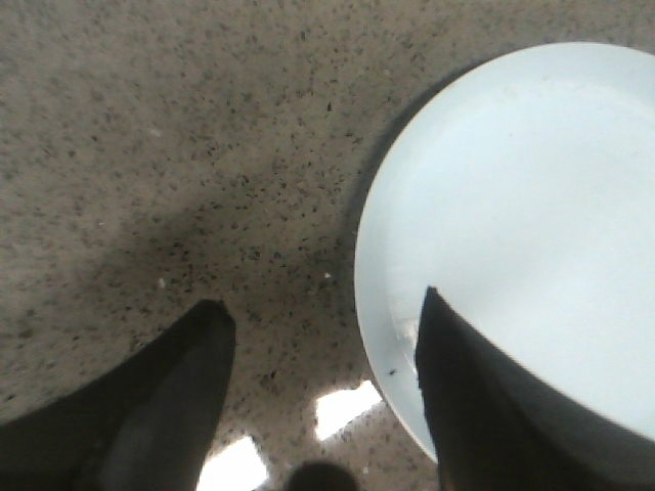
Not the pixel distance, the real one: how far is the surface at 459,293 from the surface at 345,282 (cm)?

I get 4.6 centimeters.

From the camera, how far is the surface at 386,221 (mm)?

Estimated at 198 millimeters.

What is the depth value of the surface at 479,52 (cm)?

It's about 21.9 centimeters away.

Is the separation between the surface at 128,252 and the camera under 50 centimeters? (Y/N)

Y

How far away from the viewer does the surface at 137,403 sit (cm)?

Somewhere near 7.5 centimeters.

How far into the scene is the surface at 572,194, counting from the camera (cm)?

Estimated at 21.3 centimeters.

